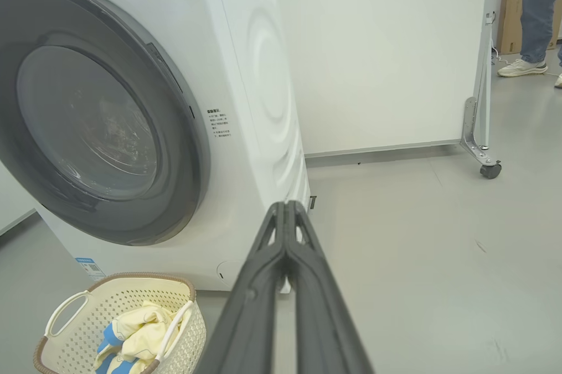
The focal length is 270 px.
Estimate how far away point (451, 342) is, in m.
0.54
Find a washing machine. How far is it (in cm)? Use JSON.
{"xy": [125, 68], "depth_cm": 40.2}
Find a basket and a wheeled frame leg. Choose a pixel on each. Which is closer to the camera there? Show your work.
Basket: at (66, 349), depth ≈ 56.4 cm
Wheeled frame leg: at (489, 164), depth ≈ 94.9 cm
Comparison: 56.4 < 94.9
Closer to the camera: basket
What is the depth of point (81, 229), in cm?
61.9
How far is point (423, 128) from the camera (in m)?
1.09
